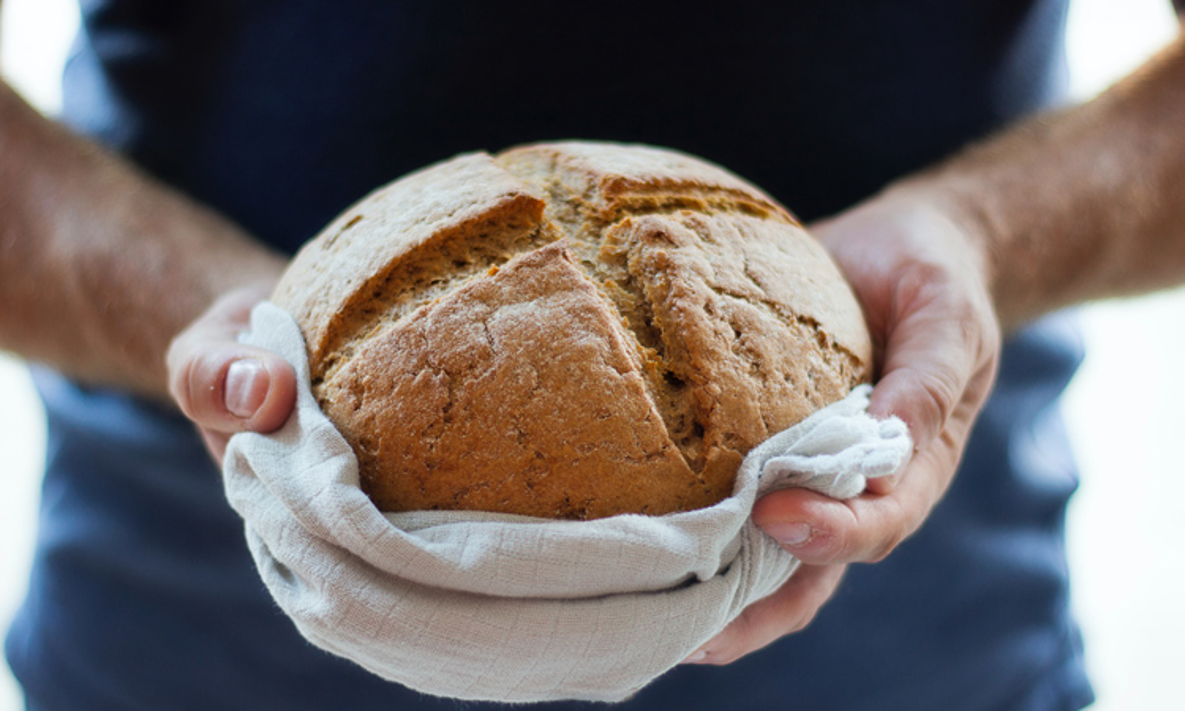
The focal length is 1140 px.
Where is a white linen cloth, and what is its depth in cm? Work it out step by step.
Position in the image: (519, 564)
Opposite edges: (253, 555), (907, 455)
Span in the image = √((907 - 253)² + (555 - 455)²) = 662 px
Physical span ≈ 22.2 cm
Distance = focal length × physical span / span in the image = 1140 × 22.2 / 662 = 38.2 cm
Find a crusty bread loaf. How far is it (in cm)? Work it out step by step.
Position in the image: (568, 332)
Opposite edges: (307, 337), (861, 323)
Span in the image = √((861 - 307)² + (337 - 323)²) = 554 px
Physical span ≈ 19.9 cm
Distance = focal length × physical span / span in the image = 1140 × 19.9 / 554 = 40.9 cm
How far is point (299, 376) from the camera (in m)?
0.414
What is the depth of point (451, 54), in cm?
56.8
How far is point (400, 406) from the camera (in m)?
0.394
